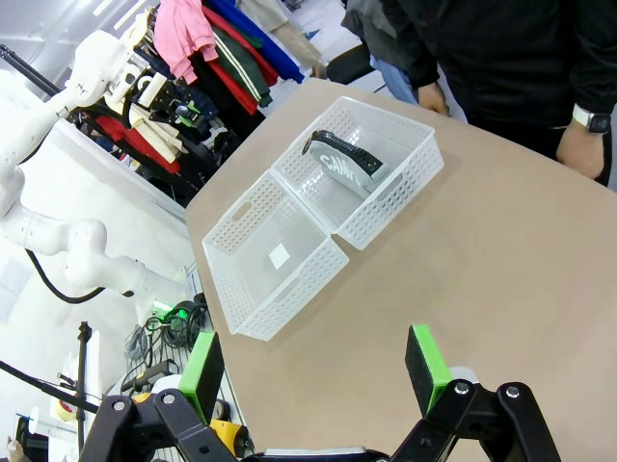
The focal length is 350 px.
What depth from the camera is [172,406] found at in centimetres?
8.6

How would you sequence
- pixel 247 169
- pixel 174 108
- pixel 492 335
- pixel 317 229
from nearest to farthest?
pixel 492 335 < pixel 317 229 < pixel 174 108 < pixel 247 169

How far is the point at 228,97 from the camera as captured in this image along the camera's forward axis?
6.120 ft

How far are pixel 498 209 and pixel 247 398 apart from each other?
1.548ft

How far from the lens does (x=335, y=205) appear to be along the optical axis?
63.0cm

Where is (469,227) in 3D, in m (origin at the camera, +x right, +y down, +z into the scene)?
(0.214, -0.014, 0.436)

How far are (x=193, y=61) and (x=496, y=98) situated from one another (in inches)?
64.17

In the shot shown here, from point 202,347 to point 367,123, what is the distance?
615 mm

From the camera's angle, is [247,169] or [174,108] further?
[247,169]

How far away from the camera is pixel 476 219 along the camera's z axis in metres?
0.434

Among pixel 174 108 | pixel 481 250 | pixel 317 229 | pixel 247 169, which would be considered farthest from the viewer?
pixel 247 169

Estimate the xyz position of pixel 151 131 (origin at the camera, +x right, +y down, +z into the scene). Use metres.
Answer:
(-0.911, -0.617, 1.831)

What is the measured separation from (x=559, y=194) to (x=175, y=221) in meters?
2.151

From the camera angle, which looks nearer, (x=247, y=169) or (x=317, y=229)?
(x=317, y=229)

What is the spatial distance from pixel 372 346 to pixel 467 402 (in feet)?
1.207

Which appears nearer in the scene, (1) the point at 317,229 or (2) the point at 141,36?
(1) the point at 317,229

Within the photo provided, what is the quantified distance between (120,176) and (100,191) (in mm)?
198

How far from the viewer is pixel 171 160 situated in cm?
194.8

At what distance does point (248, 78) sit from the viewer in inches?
70.27

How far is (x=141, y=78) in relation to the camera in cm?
66.1

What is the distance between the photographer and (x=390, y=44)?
1768 mm

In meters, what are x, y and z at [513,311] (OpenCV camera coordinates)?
(0.230, 0.083, 0.343)

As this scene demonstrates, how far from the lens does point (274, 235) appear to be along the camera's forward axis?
699mm
